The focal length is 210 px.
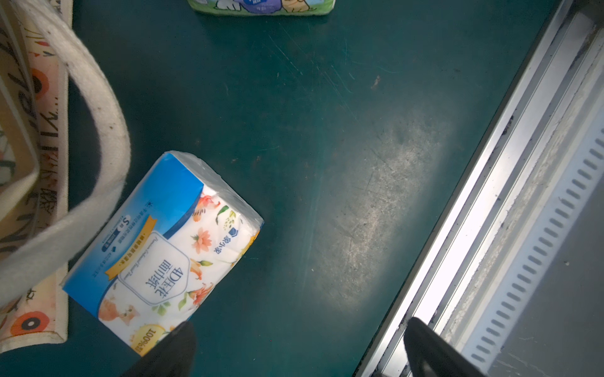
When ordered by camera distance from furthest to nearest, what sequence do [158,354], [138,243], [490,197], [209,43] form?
[490,197]
[209,43]
[138,243]
[158,354]

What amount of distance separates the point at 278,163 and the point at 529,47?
27.9 centimetres

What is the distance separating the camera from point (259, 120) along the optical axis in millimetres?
212

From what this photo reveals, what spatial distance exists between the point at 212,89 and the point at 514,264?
367 mm

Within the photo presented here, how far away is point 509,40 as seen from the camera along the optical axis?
0.214 metres

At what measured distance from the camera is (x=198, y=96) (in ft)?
0.681

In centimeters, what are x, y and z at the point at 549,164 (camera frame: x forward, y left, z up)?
(22.6, -26.8, 3.4)

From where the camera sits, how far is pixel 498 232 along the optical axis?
9.08 inches

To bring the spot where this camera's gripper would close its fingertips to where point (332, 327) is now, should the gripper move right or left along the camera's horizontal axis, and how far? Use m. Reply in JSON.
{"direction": "right", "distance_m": 0.036}

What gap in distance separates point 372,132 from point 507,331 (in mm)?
264

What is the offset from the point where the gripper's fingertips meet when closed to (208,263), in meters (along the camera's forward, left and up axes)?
(0.055, 0.065, 0.007)

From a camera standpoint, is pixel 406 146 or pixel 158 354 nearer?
pixel 158 354

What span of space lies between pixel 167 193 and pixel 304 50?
0.176 m

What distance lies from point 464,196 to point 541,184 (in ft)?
0.280

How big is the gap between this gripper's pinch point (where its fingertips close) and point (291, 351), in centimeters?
17.7

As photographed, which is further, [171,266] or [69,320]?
[69,320]

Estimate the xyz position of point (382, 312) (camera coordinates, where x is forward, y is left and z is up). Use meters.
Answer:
(0.234, -0.092, -0.119)

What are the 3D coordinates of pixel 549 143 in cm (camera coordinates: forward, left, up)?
(22.4, -26.7, 5.5)

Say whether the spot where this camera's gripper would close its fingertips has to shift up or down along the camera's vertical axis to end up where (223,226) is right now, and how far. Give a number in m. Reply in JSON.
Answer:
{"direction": "up", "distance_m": 0.031}

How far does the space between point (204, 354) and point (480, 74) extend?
403mm

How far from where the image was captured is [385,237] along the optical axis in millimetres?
227

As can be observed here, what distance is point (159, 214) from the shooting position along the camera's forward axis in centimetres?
14.4

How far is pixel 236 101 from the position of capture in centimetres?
21.0

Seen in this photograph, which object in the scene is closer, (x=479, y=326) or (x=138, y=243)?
(x=138, y=243)

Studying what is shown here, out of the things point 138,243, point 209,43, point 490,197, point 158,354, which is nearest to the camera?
point 158,354

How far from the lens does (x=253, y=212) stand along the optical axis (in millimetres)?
185

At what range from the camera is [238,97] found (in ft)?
0.687
